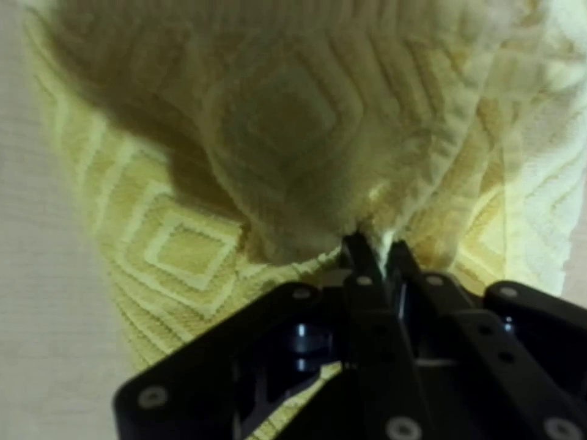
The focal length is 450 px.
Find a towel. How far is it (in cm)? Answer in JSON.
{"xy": [189, 250], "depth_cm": 15.8}
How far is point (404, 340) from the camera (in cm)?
9.5
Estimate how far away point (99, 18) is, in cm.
14.8
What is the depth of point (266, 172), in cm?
15.6
